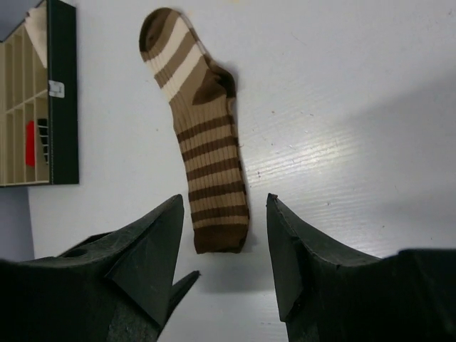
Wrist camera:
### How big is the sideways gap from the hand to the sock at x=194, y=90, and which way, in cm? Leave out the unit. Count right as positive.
-4.2

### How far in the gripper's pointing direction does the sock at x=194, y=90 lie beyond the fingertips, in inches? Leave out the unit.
7.7

